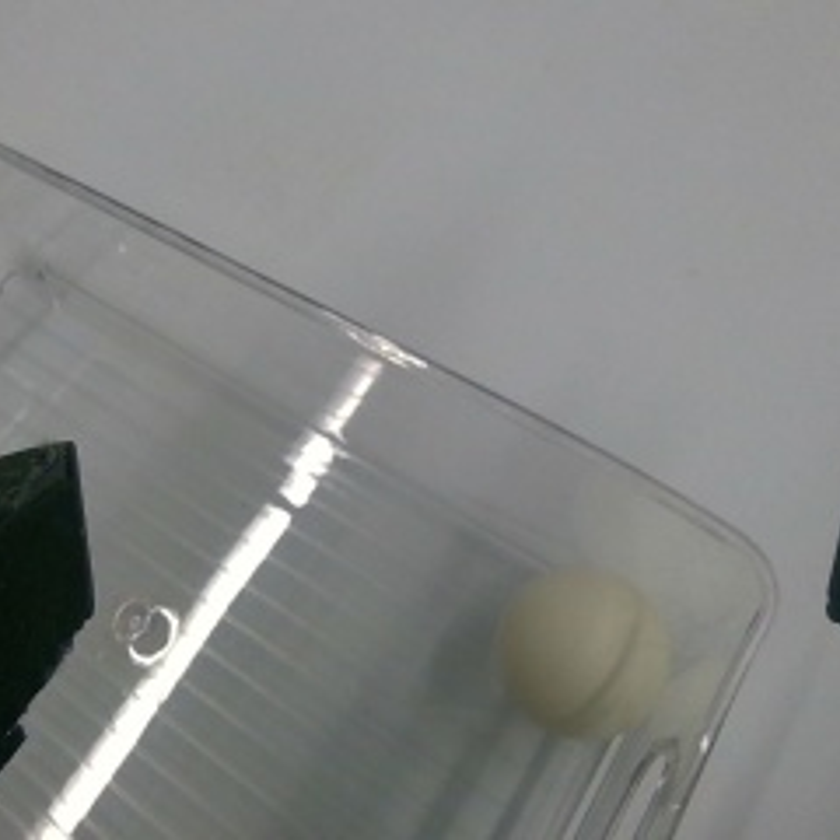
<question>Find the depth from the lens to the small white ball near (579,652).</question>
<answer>16.8 centimetres</answer>
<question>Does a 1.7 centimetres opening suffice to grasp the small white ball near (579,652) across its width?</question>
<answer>no</answer>
